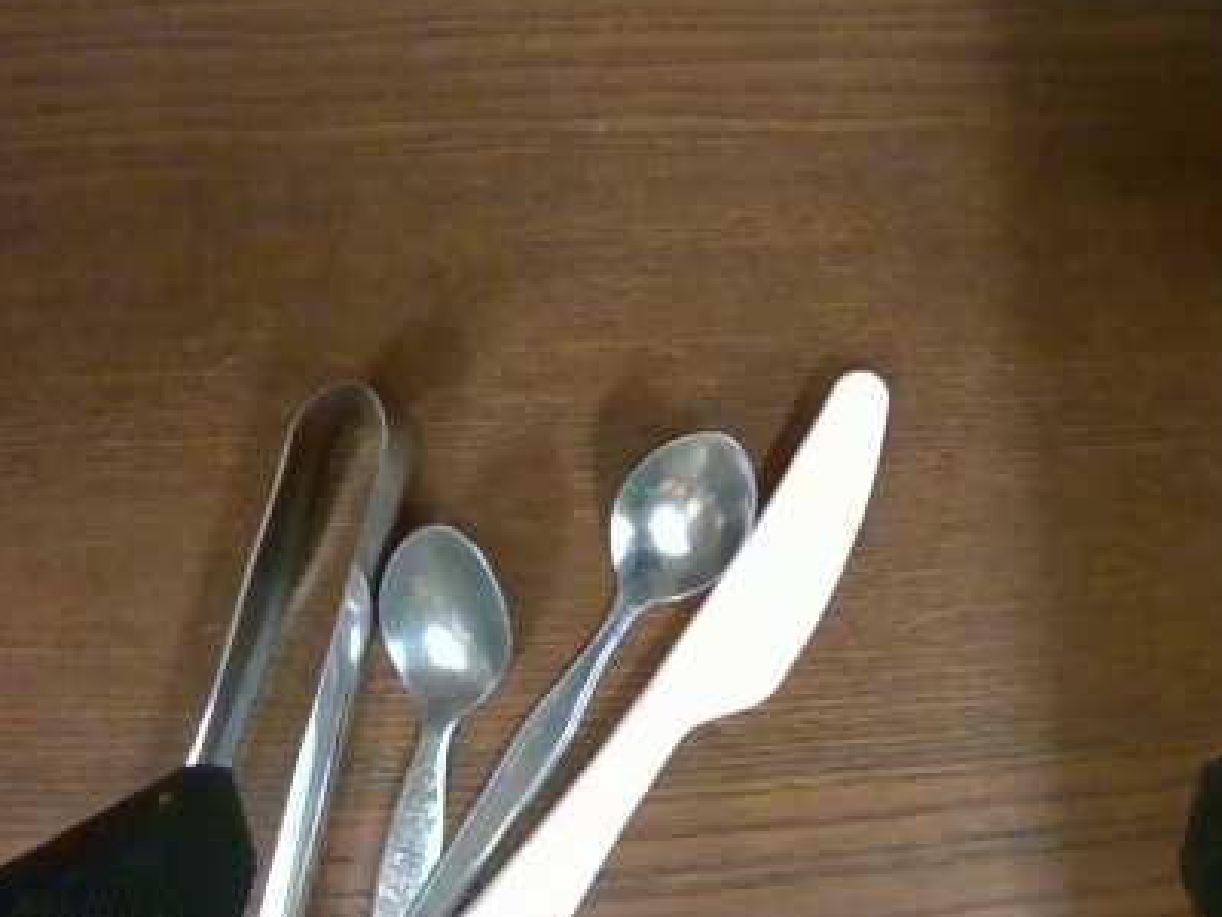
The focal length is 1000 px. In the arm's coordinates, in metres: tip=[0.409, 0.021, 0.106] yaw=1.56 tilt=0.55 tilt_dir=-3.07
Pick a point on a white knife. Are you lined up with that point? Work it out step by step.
White knife: pixel (743, 640)
Going straight down, the gripper lands at: (742, 677)
Gap right in the image ≈ 0.000 m
Gap up in the image ≈ 0.008 m
Image right, in the arm's axes = (cos(yaw), sin(yaw)) = (cos(1.56), sin(1.56)) = (0.011, 1.000)
Image up, in the arm's axes = (-sin(yaw), cos(yaw)) = (-1.000, 0.011)
Move = gap right * image right + gap up * image up = 0.000 * (0.011, 1.000) + 0.008 * (-1.000, 0.011) = (-0.008, 0.000) m
Goal = tip + move = (0.409, 0.021) + (-0.008, 0.000) = (0.401, 0.021) m
Distance to move = sqrt((-0.008)^2 + 0.000^2) = 0.008 m
Lined up (within 0.02 m)? 0.008 < 0.02, so yes
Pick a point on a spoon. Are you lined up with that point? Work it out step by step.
Spoon: pixel (438, 603)
Going straight down, the gripper lands at: (742, 677)
Gap right in the image ≈ -0.060 m
Gap up in the image ≈ 0.014 m
Image right, in the arm's axes = (cos(yaw), sin(yaw)) = (cos(1.56), sin(1.56)) = (0.011, 1.000)
Image up, in the arm's axes = (-sin(yaw), cos(yaw)) = (-1.000, 0.011)
Move = gap right * image right + gap up * image up = -0.060 * (0.011, 1.000) + 0.014 * (-1.000, 0.011) = (-0.015, -0.060) m
Goal = tip + move = (0.409, 0.021) + (-0.015, -0.060) = (0.394, -0.039) m
Distance to move = sqrt((-0.015)^2 + (-0.060)^2) = 0.062 m
Lined up (within 0.02 m)? 0.062 >= 0.02, so no
